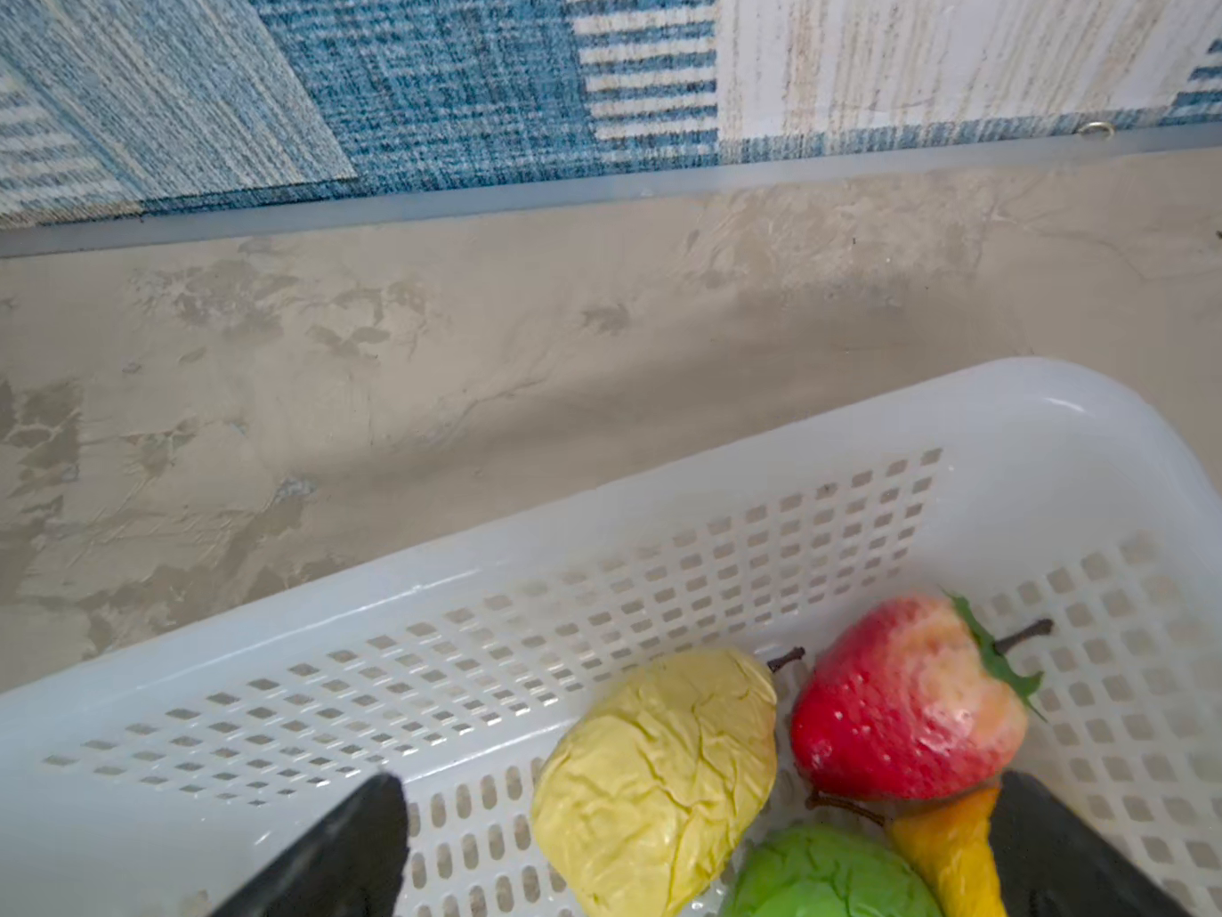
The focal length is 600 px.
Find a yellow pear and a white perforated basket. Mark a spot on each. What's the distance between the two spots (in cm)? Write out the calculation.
Yellow pear: at (659, 791), depth ≈ 16.6 cm
White perforated basket: at (410, 586), depth ≈ 14.9 cm
Gap in the image plane ≈ 8.2 cm
Depth gap = 16.6 - 14.9 = 1.7 cm
Distance = √(gap in the image plane² + depth gap²) = √(8.2² + 1.7²) = 8.4 cm
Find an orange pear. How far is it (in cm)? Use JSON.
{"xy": [960, 881], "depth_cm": 17.1}
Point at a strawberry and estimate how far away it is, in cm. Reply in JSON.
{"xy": [900, 697], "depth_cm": 18.3}
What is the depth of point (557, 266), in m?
0.310
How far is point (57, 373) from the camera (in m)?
0.301
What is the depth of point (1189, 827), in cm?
16.1
